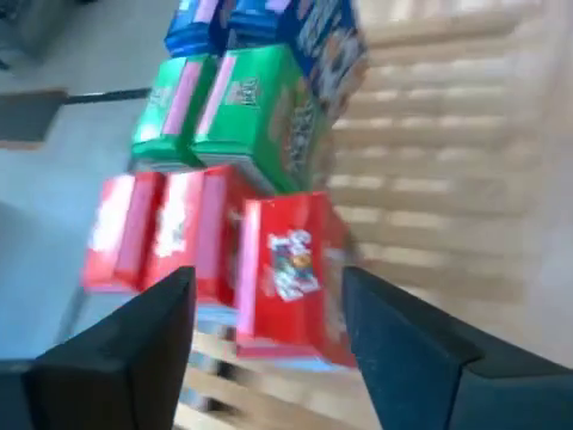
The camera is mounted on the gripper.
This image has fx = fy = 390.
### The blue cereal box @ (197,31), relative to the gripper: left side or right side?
Left.

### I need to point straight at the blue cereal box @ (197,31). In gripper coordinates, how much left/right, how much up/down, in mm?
Left: 38 mm, up: 84 mm.

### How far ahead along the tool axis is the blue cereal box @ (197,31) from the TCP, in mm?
184 mm.

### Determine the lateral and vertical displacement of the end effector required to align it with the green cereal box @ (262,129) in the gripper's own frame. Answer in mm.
Right: 2 mm, up: 29 mm.

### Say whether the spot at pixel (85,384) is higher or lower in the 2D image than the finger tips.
Lower.

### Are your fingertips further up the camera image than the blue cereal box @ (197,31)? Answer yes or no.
No.

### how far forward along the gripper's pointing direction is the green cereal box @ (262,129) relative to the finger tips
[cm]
11.7 cm.

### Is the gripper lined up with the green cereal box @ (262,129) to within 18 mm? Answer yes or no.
No.

